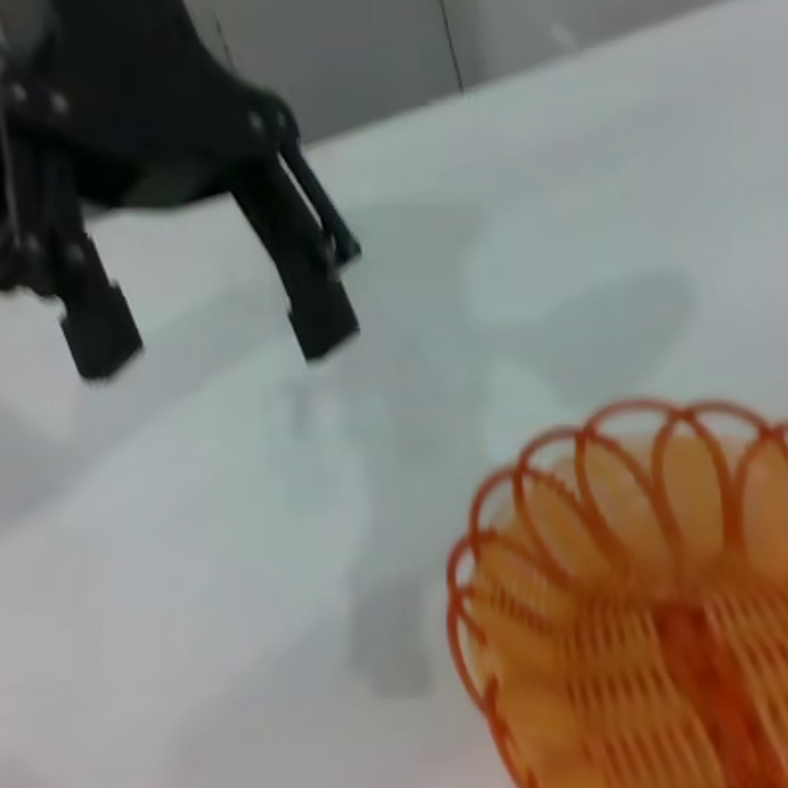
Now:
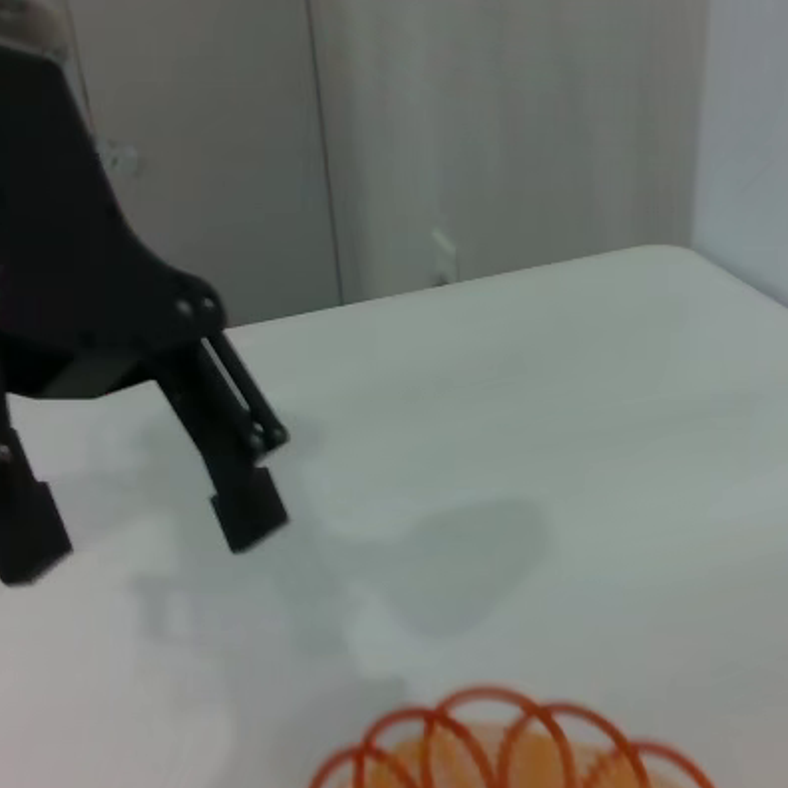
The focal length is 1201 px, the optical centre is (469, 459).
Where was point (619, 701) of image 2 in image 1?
[768, 413]
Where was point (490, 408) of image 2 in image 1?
[609, 171]
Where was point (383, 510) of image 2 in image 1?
[515, 281]
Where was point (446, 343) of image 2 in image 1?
[557, 117]
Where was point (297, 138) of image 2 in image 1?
out of view
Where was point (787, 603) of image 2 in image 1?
out of view
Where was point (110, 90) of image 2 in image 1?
out of view
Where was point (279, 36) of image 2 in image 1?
out of view
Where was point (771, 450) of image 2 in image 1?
out of view
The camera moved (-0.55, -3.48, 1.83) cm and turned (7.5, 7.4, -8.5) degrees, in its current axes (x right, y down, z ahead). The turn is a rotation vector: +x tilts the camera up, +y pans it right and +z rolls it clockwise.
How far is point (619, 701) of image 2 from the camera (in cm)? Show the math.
Match in image 1: (768, 413)
Lens distortion: small
With the camera's turn undone = (768, 413) rotated by (-7.5, -7.4, 8.5) degrees = (601, 602)
Disparity in y = 602 - 701 = -99 px
Pixels from centre = 602 - 459 = 143 px
Depth = (focal length * move down - pixels from centre * move ahead) / disparity = (1201 * (-3.48) - 143 * 1.83) / (-99) = (-4179.48 - 261.69) / (-99) = -4441.17 / (-99) = 44.9 cm
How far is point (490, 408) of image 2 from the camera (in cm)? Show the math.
Match in image 1: (609, 171)
Lens distortion: small
With the camera's turn undone = (609, 171) rotated by (-7.5, -7.4, 8.5) degrees = (481, 346)
Disparity in y = 346 - 408 = -62 px
Pixels from centre = 346 - 459 = -113 px
Depth = (focal length * move down - pixels from centre * move ahead) / disparity = (1201 * (-3.48) - (-113) * 1.83) / (-62) = (-4179.48 - (-206.79)) / (-62) = -3972.69 / (-62) = 64.1 cm
